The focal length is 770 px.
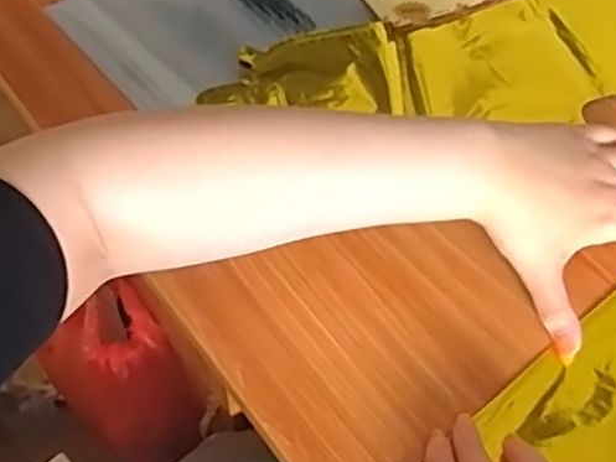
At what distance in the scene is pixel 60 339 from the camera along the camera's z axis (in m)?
0.880

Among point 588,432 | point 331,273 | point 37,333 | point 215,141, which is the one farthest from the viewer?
point 331,273

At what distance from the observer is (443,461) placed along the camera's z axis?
416 millimetres

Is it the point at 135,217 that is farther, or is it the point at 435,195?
the point at 435,195

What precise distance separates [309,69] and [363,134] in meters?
0.172

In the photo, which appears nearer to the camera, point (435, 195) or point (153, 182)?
point (153, 182)

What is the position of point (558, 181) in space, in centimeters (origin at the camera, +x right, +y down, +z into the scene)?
(14.5, -2.8, 44.9)

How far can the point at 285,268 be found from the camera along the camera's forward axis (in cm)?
48.9

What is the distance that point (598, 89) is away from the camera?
590 mm

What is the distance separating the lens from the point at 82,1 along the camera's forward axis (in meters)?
0.618

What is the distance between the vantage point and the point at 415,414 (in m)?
0.448

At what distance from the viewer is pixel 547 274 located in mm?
469

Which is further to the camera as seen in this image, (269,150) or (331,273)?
(331,273)

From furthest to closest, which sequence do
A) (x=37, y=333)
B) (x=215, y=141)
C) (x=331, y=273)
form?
(x=331, y=273) → (x=215, y=141) → (x=37, y=333)

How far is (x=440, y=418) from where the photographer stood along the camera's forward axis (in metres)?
0.444

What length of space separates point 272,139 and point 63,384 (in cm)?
58.7

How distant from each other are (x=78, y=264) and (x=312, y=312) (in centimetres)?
16.6

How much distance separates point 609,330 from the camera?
1.567 feet

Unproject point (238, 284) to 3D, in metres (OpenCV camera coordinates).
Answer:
(-0.044, 0.034, 0.482)

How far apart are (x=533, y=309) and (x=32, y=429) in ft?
3.032

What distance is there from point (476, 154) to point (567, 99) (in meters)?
0.193

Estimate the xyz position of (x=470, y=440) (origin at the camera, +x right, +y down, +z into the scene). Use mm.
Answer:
(91, 118, 428)

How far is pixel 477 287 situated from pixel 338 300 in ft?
0.291
